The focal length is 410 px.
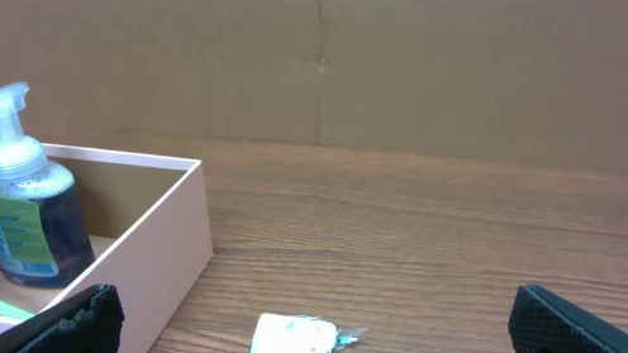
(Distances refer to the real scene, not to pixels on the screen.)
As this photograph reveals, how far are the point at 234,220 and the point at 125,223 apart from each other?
0.113m

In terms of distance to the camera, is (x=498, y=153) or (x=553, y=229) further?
(x=498, y=153)

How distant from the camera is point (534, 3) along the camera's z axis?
1.657 ft

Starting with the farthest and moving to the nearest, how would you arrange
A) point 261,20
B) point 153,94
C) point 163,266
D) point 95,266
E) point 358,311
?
point 153,94
point 261,20
point 358,311
point 163,266
point 95,266

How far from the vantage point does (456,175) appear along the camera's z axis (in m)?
0.567

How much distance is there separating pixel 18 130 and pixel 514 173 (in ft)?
1.888

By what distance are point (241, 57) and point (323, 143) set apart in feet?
0.590

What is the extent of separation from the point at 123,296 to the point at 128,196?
0.147 meters

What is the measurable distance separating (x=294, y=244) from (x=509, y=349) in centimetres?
21.1

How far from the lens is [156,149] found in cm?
63.0

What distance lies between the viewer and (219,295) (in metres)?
0.361

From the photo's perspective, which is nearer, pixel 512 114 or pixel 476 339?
pixel 476 339

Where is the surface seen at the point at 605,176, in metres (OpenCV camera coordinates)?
(0.409, 0.000, 0.575)

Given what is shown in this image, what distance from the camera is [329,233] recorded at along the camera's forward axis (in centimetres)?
44.6

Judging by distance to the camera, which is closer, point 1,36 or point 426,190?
point 426,190

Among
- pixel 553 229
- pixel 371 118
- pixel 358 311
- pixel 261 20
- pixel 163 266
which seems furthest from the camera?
pixel 371 118

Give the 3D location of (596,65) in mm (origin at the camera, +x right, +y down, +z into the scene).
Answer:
(368, -145, 527)

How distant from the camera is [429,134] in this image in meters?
0.608

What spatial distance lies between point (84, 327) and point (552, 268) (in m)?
0.425

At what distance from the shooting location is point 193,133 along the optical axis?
0.674 metres

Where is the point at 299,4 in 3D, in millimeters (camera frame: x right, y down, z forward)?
(-20, -236, 552)

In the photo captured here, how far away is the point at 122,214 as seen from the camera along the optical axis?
1.329 ft

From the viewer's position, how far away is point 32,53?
2.144 ft
